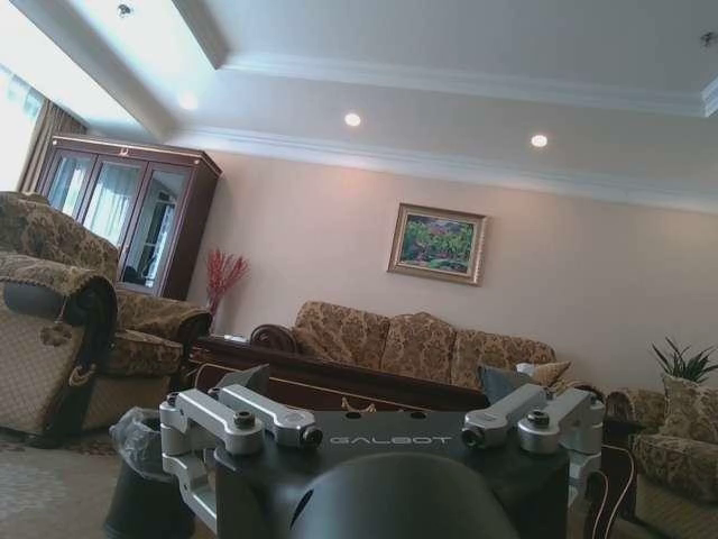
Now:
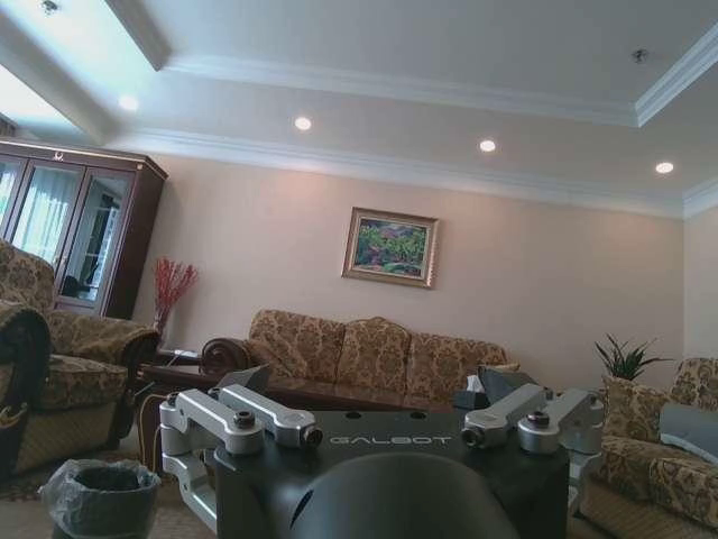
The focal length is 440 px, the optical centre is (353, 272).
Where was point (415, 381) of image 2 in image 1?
[460, 376]
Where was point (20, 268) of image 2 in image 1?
[90, 248]
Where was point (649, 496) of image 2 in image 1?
[715, 497]
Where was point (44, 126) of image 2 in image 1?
[112, 125]
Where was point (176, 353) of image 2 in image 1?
[226, 337]
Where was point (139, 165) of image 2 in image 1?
[196, 160]
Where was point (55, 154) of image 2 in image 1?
[121, 150]
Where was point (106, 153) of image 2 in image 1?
[166, 149]
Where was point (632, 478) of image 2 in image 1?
[696, 478]
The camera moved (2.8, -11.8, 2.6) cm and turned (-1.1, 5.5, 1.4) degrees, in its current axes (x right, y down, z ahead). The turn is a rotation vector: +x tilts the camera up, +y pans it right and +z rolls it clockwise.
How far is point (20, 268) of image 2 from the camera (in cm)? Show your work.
Same point in image 1: (90, 248)
Lens distortion: small
With the camera's turn undone = (90, 248) rotated by (1.1, -5.5, -1.4) degrees = (28, 245)
Parallax in y = 245 − 268 = -23 px
Pixels from centre = 245 − 272 = -27 px
Depth = (focal length × move down − pixels from centre × move ahead) / parallax = (440 × (-11.8) − (-27) × 2.6) / (-23) = (-5192 − (-70.2)) / (-23) = -5121.8 / (-23) = 222.7 cm
